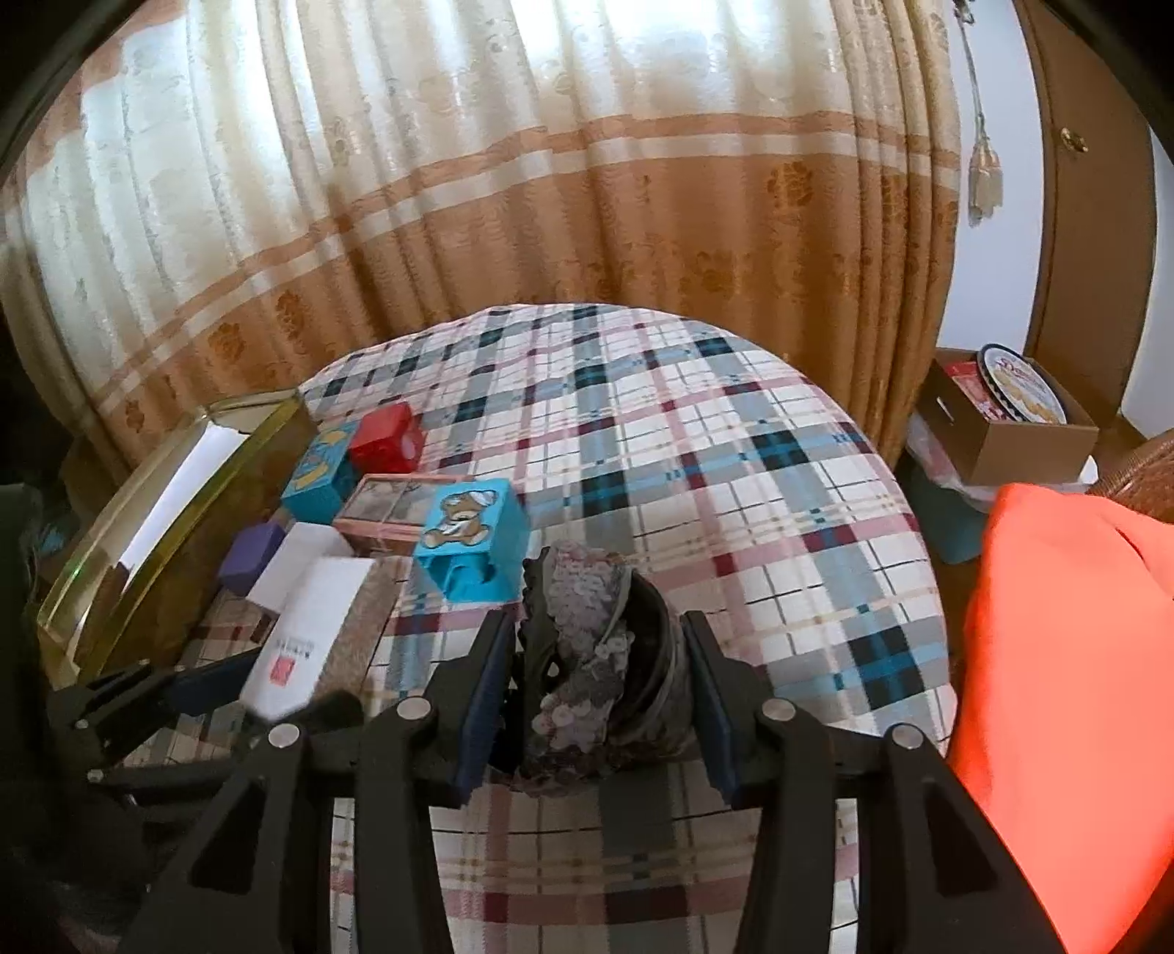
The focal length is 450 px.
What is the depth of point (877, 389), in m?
0.630
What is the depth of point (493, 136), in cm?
39.9
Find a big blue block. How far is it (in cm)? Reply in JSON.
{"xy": [323, 478], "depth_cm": 21.1}
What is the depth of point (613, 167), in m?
0.442
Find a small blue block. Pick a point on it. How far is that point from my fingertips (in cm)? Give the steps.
Where the fingertips would meet: at (595, 628), depth ≈ 12.9 cm
Small blue block: at (475, 538), depth ≈ 15.6 cm
Forward = object depth - fingertip depth = 15.6 - 12.9 = 2.7 cm
Right of the fingertips ≈ -4.3 cm
Down from the fingertips ≈ -2.5 cm
Total distance = √(forward² + right² + down²) = √(2.7² + (-4.3)² + (-2.5)²) = 5.7 cm
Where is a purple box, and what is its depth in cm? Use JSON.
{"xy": [258, 541], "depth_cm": 20.5}
